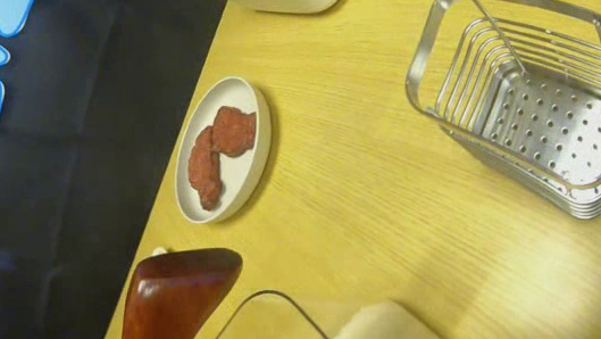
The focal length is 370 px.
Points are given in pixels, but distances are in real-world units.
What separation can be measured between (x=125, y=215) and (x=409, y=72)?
66.2cm

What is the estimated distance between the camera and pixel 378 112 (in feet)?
1.011

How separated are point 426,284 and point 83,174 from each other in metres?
0.673

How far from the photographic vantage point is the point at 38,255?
2.028 ft

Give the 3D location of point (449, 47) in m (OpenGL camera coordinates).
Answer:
(0.127, 0.105, -0.257)

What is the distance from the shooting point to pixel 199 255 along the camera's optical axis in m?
0.098

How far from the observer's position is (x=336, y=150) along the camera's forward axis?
337 millimetres

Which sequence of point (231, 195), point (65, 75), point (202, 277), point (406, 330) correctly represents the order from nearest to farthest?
point (202, 277)
point (406, 330)
point (231, 195)
point (65, 75)

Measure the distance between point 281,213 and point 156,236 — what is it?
0.340m

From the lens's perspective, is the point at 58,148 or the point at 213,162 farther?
the point at 58,148

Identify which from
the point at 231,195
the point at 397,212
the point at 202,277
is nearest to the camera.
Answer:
the point at 202,277

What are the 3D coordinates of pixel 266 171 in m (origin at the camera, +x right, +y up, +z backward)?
(-0.038, -0.002, -0.409)

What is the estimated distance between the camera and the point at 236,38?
549mm

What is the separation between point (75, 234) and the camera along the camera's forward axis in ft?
2.160

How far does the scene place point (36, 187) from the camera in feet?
1.953

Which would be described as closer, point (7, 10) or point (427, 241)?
point (427, 241)

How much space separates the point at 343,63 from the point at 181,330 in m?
0.324

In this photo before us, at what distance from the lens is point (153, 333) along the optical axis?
0.285 feet

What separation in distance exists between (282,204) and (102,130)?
0.477 m

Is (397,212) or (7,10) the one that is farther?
(7,10)

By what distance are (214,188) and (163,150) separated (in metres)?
0.336

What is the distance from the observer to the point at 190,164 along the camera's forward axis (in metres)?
0.509

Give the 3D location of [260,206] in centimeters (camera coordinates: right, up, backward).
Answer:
(-4.3, -4.6, -40.0)
